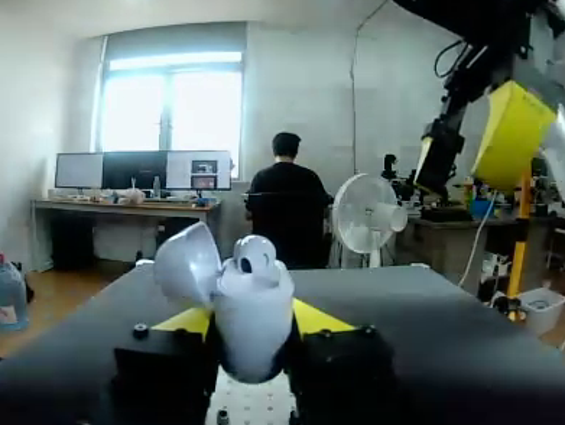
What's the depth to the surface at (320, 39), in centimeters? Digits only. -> 266.2
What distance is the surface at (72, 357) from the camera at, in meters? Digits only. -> 0.259
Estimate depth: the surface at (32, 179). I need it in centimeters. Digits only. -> 208.6
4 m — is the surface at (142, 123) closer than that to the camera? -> Yep.
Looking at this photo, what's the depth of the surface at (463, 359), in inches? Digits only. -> 11.4
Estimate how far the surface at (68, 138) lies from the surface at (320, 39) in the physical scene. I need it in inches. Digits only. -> 111.3
